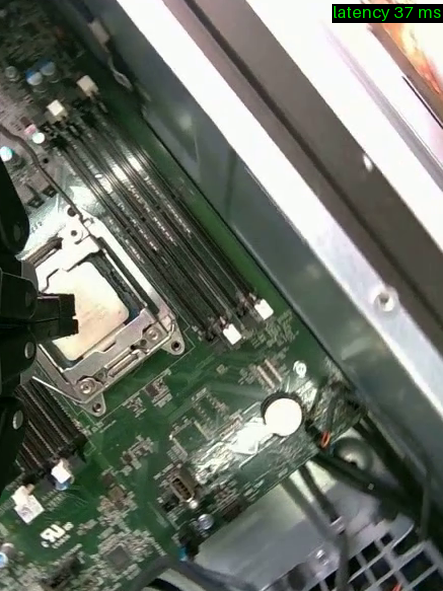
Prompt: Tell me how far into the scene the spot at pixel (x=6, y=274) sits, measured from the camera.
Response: 9.5 centimetres or so.

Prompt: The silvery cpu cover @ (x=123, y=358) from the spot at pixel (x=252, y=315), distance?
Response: The distance is about 7.3 centimetres.

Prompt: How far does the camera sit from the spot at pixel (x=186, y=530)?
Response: I'd estimate 22.4 centimetres.

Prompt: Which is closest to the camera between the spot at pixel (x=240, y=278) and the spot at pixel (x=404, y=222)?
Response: The spot at pixel (x=404, y=222) is closer to the camera.

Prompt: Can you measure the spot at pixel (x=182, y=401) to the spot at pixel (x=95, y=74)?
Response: Around 18.8 centimetres, point to point.

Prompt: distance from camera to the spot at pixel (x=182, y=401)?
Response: Somewhere near 22.3 centimetres.

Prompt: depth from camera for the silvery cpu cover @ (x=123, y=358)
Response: Its depth is about 21.6 centimetres.

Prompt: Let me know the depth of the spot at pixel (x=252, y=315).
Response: 21.0 centimetres, roughly.

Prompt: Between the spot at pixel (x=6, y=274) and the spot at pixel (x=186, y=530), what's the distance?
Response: It's about 19.1 centimetres.

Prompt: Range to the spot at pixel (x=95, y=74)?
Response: Somewhere near 22.0 centimetres.

